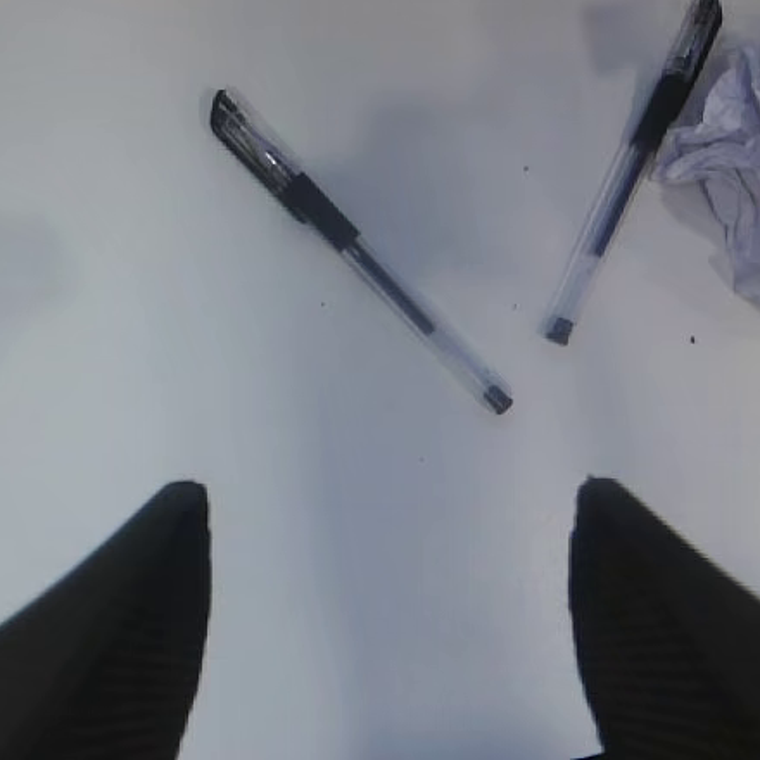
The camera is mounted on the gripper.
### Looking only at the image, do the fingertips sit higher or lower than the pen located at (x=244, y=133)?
Lower.

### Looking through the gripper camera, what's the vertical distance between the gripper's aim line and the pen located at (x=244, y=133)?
2.6cm up.

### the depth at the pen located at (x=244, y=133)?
Approximately 29.8cm.

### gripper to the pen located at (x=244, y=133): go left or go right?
Left.

